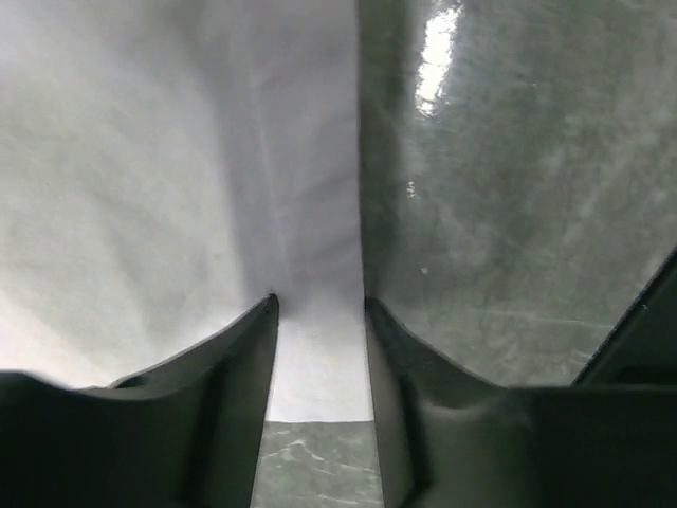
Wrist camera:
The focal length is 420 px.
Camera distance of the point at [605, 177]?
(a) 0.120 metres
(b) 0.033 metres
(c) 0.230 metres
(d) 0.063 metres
a
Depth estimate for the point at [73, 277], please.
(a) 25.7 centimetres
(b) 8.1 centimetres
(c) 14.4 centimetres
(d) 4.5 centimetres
c
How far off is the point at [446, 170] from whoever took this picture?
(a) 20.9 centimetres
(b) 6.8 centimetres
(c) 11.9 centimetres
c
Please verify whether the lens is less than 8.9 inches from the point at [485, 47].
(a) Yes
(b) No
a
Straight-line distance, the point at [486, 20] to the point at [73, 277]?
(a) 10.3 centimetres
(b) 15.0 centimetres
b
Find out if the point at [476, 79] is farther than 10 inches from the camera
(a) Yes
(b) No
b
